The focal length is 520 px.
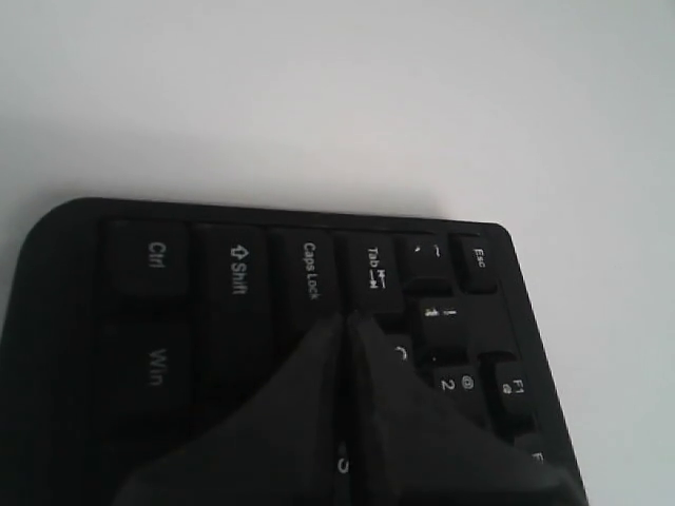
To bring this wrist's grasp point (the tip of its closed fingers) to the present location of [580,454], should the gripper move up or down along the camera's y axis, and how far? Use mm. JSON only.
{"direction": "down", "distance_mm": 40}

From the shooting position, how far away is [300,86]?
0.181 meters

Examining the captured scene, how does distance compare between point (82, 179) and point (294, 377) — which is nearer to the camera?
point (294, 377)

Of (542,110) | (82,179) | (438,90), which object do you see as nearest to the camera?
(82,179)

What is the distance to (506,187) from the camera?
0.210 metres

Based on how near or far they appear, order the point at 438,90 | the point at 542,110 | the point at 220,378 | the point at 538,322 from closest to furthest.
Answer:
the point at 220,378, the point at 538,322, the point at 438,90, the point at 542,110

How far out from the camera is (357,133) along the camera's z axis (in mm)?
184

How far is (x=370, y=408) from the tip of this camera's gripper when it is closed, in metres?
0.046

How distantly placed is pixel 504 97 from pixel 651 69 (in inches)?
5.44

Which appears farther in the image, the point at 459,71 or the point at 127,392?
the point at 459,71

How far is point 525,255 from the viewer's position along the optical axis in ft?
0.656

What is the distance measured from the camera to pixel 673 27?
346 mm

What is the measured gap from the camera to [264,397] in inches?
3.09

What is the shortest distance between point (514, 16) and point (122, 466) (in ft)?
0.844

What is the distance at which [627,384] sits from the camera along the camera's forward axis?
0.197 meters

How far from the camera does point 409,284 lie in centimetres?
14.4

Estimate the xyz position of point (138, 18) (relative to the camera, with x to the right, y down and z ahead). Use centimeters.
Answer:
(-6.1, -6.6, 16.2)

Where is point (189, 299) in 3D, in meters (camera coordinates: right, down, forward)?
(-0.033, 0.016, 0.118)

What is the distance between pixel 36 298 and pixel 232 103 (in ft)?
0.276

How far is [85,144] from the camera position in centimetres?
13.9

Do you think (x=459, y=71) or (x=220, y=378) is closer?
(x=220, y=378)

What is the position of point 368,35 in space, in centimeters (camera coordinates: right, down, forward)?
(1.3, -7.8, 20.7)

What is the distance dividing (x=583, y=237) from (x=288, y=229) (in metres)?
0.144

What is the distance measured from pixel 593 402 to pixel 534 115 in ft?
0.408

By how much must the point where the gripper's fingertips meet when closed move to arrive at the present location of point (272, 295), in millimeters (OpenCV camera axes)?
(-17, -18, 7)

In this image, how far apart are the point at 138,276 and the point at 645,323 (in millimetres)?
200

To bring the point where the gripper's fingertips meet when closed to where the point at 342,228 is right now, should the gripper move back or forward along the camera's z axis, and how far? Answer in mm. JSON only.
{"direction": "forward", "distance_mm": 24}
